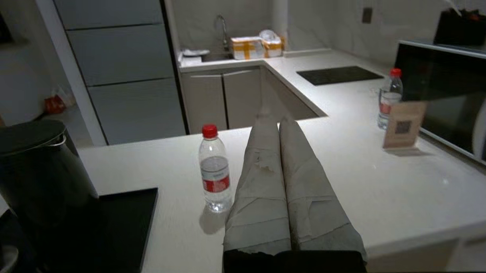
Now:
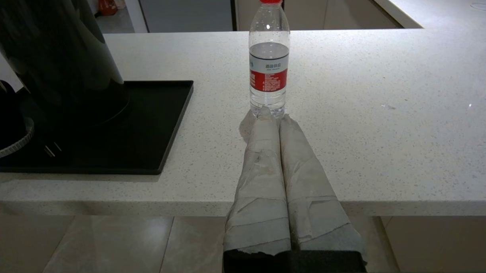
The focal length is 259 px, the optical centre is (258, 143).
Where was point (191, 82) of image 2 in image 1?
[156, 188]
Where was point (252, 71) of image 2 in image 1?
[204, 179]
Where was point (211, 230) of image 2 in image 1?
out of view
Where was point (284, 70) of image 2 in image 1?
[226, 176]
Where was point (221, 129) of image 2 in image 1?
[185, 225]
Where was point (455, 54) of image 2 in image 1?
[349, 135]
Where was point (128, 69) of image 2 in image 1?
[100, 183]
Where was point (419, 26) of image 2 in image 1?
[325, 114]
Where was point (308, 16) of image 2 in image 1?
[247, 102]
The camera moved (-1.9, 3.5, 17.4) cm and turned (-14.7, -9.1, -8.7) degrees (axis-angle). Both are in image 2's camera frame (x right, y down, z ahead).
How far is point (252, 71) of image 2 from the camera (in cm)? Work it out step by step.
Match in image 1: (204, 179)
Lens distortion: small
Without the rotation = (204, 179) rotated by (14.7, 9.1, 8.7) degrees = (246, 107)
Disparity in y = 107 − 71 = 36 px
Pixels from centre = 107 − 143 = -36 px
Depth = (focal length × move down − pixels from centre × move ahead) / disparity = (259 × 3.5 − (-36) × 17.4) / 36 = (906.5 − (-626.4)) / 36 = 1532.9 / 36 = 42.6 cm
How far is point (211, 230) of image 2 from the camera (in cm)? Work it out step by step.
Match in image 1: out of view, so can't triangulate
Depth by eye ≈ 116.8 cm
